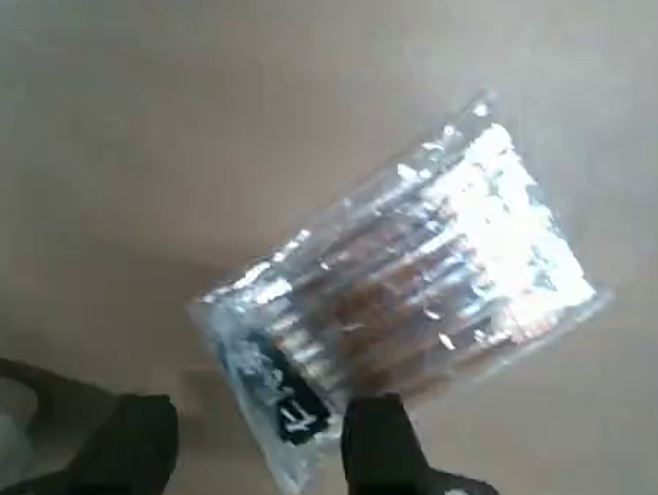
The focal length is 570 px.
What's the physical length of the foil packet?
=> 11cm.
